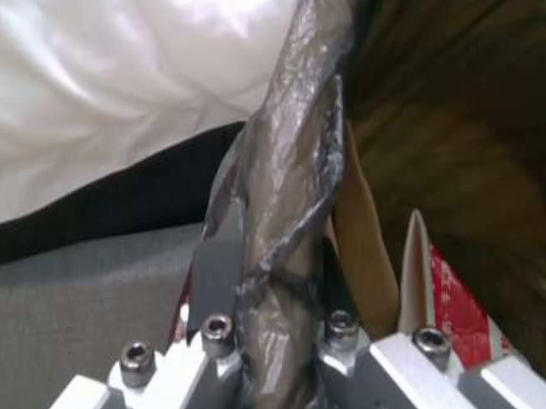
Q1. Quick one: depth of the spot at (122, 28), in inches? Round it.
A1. The spot at (122, 28) sits about 11 in away.

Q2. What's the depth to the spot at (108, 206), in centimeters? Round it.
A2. Looks like 40 cm.

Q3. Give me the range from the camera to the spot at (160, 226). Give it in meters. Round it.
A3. Roughly 0.44 m.

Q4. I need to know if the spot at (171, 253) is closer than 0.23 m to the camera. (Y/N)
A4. N

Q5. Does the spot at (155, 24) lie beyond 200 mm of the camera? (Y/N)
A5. Y

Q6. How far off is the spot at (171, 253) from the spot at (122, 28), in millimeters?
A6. 198 mm

